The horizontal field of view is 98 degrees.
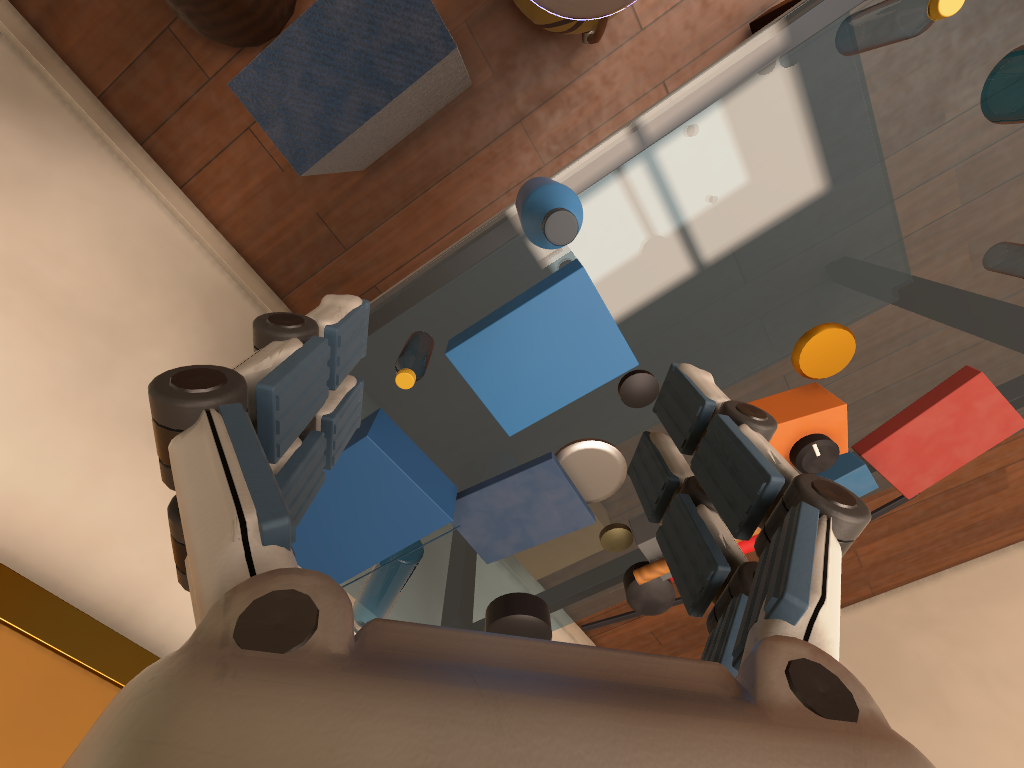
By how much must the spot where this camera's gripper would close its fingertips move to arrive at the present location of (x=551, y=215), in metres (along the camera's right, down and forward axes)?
(0.036, -0.159, 0.252)

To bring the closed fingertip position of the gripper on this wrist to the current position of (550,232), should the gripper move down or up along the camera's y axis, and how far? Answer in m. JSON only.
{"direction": "up", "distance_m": 0.146}

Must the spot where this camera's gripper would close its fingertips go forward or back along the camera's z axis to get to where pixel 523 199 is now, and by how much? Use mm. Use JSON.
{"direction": "forward", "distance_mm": 344}

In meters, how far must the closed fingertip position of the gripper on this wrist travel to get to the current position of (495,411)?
0.576

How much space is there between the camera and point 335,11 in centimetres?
76.1

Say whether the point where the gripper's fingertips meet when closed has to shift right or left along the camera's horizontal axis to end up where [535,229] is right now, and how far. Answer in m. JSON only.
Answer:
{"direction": "right", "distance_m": 0.024}

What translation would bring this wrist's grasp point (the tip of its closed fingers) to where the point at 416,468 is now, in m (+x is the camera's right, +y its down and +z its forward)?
(-0.165, 0.139, 0.627)

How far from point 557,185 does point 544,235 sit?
78 mm

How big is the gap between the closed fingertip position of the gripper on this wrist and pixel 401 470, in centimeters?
62.8

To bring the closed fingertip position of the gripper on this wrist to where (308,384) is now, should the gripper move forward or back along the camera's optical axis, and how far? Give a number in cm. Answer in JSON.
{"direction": "back", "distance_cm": 4.5}

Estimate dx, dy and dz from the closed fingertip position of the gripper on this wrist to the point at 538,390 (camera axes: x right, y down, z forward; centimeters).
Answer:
(4.2, 0.3, 55.8)

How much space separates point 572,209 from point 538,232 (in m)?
0.040

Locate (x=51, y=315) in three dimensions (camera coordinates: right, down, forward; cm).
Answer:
(-84.8, -12.6, 82.5)

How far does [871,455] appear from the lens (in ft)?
2.672

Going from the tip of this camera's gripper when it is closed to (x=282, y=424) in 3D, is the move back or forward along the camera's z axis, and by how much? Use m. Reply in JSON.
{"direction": "back", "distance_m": 0.057}

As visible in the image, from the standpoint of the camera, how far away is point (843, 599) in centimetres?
215.3

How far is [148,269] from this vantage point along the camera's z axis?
106.9 centimetres

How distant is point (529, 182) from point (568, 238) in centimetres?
20.9

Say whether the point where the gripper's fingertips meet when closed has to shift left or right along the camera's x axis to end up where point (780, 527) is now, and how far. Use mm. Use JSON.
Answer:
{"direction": "right", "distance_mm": 57}

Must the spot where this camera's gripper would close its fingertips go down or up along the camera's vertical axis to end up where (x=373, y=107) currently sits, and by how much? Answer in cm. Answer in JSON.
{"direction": "up", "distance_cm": 51.6}
